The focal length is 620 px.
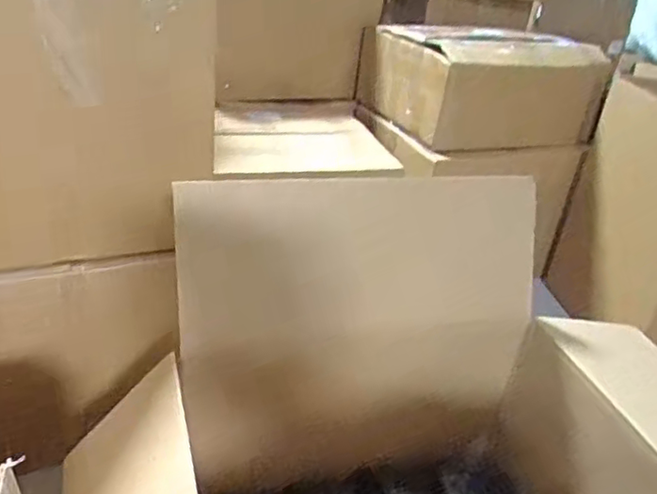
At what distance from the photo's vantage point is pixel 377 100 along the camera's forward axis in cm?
170.1

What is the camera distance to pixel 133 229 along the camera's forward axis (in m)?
0.942

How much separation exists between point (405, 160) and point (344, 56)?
1.298 feet

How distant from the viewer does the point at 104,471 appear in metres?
0.697

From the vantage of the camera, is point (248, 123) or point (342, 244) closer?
point (342, 244)

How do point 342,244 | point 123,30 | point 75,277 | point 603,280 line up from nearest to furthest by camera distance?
point 123,30 < point 75,277 < point 342,244 < point 603,280

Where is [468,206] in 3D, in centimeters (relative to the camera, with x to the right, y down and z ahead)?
(21.5, -6.2, 95.6)

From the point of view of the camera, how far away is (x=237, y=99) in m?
1.761

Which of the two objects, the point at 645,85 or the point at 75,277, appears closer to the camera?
the point at 75,277

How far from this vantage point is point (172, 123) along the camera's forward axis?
0.901m

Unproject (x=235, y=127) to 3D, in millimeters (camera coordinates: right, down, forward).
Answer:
(-260, -334, 1738)

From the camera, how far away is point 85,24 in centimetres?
78.8

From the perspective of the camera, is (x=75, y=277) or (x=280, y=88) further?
(x=280, y=88)

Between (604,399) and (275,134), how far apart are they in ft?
3.826

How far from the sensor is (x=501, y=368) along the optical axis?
0.940m

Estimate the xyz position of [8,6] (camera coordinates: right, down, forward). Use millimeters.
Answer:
(-380, -286, 738)

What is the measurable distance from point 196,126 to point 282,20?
0.868 m

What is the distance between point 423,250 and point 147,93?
0.498 meters

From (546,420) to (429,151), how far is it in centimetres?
81.7

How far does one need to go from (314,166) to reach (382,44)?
36.9cm

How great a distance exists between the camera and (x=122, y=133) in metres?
0.879

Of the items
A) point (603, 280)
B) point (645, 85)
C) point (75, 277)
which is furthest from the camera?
point (645, 85)

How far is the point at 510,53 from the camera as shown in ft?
5.233
